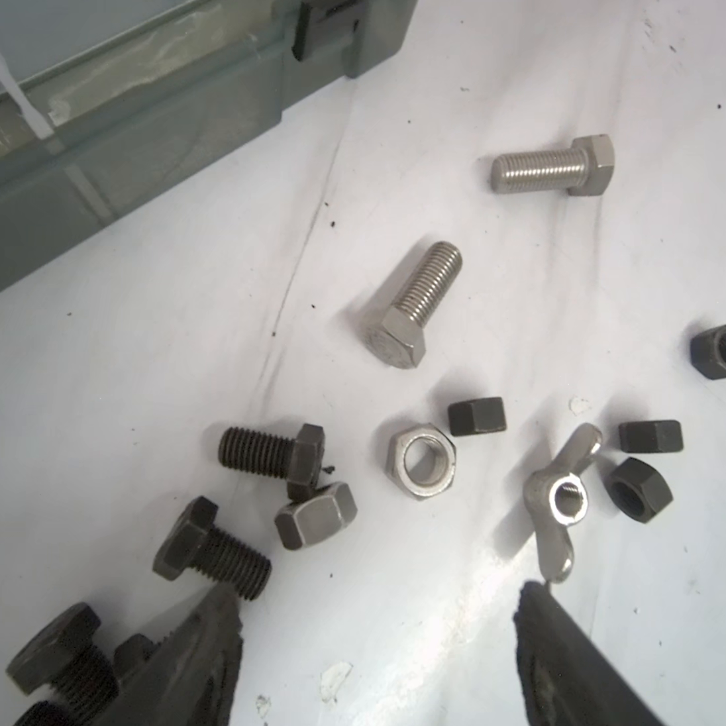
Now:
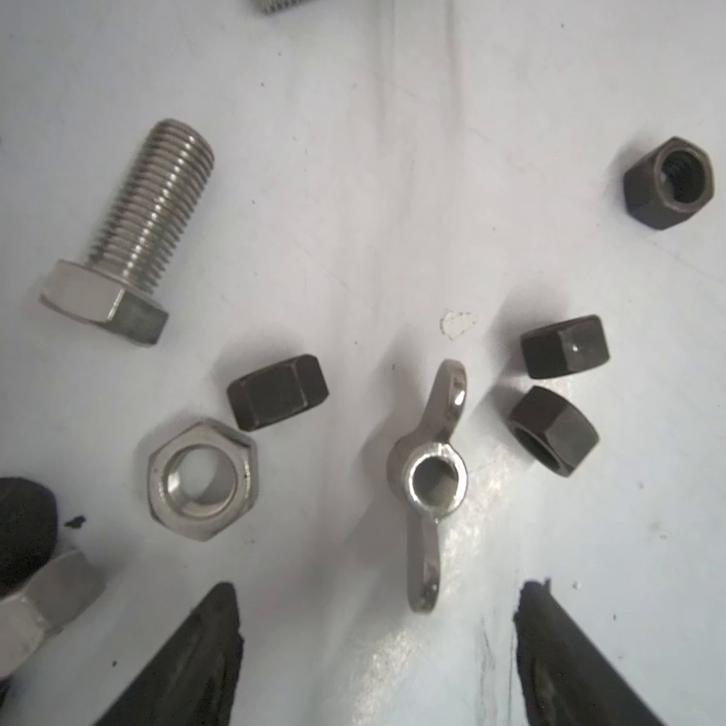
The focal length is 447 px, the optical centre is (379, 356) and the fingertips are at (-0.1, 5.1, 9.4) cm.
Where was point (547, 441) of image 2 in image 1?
[641, 491]
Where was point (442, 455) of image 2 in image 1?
[575, 483]
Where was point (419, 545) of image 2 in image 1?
[551, 546]
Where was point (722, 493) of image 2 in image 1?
out of view
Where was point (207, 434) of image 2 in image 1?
[435, 432]
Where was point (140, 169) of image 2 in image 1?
[425, 264]
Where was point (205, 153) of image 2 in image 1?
[459, 264]
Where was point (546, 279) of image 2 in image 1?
[637, 392]
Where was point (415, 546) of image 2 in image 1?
[546, 547]
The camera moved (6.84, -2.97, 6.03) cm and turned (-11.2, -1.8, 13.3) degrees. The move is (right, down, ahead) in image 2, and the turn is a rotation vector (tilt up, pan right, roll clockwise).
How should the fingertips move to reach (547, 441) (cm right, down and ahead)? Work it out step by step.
Same point in image 1: (641, 491)
Lens distortion: small
Corrected for the turn = (641, 491) rotated by (11.2, 1.8, -13.3) degrees = (667, 338)
Parallax in x = 667 − 547 = 120 px
Pixels from centre = 667 − 379 = 288 px
Depth = (focal length × move right − pixels from centre × move ahead) / parallax = (447 × 6.84 − 288 × 6.03) / 120 = (3057.48 − 1736.64) / 120 = 1320.84 / 120 = 11.0 cm
Right of the camera = (x − centre x) × depth / focal length = (547 − 379) × 11.0 / 447 = 4.1 cm
Down from the camera = (y − centre y) × depth / focal length = (441 − 356) × 11.0 / 447 = 2.1 cm
Offset = (right, down, depth) − fingertips = (4.1, 2.1, 11.0) − (-0.1, 5.1, 9.4) = (4.2, -3.0, 1.6) cm
Between the fingers? no
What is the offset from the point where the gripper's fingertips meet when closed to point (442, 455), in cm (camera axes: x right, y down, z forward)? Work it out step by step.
Same point in image 1: (575, 483)
Lens distortion: small
Corrected for the turn = (575, 483) rotated by (11.2, 1.8, -13.3) degrees = (600, 345)
Parallax in x = 600 − 442 = 158 px
Pixels from centre = 600 − 379 = 221 px
Depth = (focal length × move right − pixels from centre × move ahead) / parallax = (447 × 6.84 − 221 × 6.03) / 158 = (3057.48 − 1332.63) / 158 = 1724.85 / 158 = 10.9 cm
Right of the camera = (x − centre x) × depth / focal length = (442 − 379) × 10.9 / 447 = 1.5 cm
Down from the camera = (y − centre y) × depth / focal length = (455 − 356) × 10.9 / 447 = 2.4 cm
Offset = (right, down, depth) − fingertips = (1.5, 2.4, 10.9) − (-0.1, 5.1, 9.4) = (1.6, -2.7, 1.5) cm
Between the fingers? no
